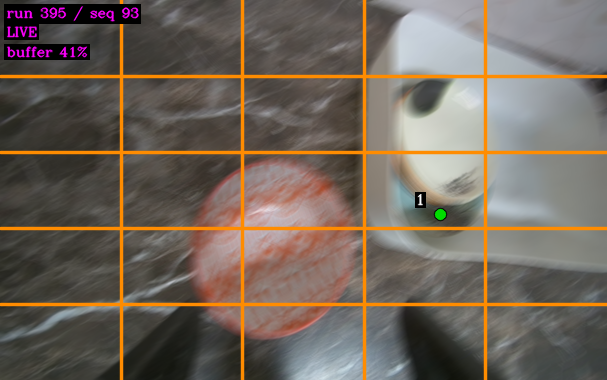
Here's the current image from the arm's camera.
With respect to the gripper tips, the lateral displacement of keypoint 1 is one hundred eighty-nine millimetres right.
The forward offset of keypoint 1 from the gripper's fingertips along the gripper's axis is one hundred seventy-six millimetres.
